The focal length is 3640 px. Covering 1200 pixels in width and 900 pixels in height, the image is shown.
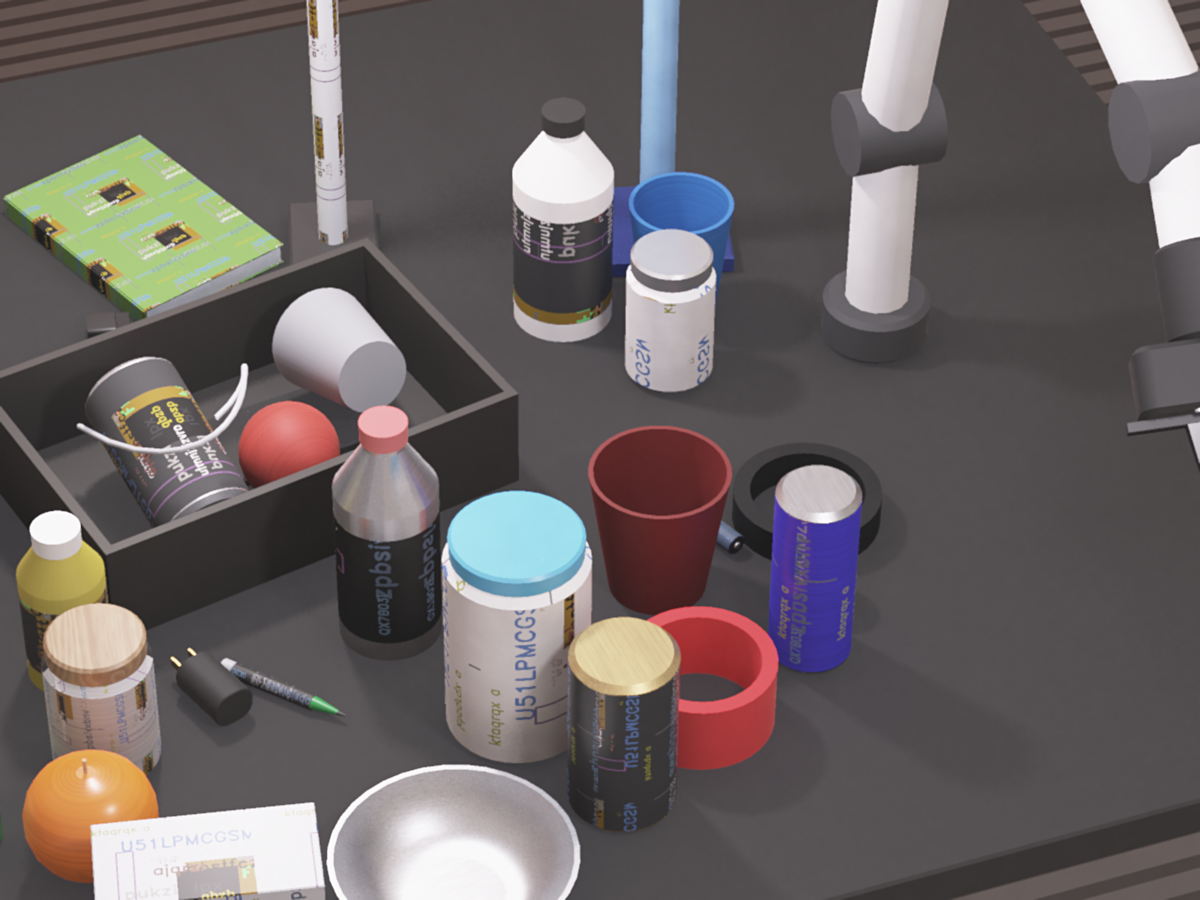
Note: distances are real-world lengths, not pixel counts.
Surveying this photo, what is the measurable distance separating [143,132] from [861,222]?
588mm

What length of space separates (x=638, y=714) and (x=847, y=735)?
188 millimetres

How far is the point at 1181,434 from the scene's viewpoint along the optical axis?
247.8 cm

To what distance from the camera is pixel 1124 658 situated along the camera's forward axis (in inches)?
90.88

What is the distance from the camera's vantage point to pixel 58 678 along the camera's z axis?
2.161 meters

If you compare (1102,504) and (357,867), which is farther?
(1102,504)

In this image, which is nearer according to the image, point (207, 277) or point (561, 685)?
point (561, 685)

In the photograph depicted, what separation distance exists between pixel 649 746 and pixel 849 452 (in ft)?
1.173

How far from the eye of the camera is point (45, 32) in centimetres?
443.2

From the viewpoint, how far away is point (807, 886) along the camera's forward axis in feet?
7.074

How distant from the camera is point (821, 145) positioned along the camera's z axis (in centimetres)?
273.3

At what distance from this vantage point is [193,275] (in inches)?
101.44

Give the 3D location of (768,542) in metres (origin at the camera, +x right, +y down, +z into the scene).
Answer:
(0.110, 0.060, 2.368)

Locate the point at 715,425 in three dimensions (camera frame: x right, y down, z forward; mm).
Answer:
(79, -17, 2481)

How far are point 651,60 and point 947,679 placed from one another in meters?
0.512

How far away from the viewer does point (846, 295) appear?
253.3 centimetres

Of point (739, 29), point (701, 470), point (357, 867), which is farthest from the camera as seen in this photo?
point (739, 29)
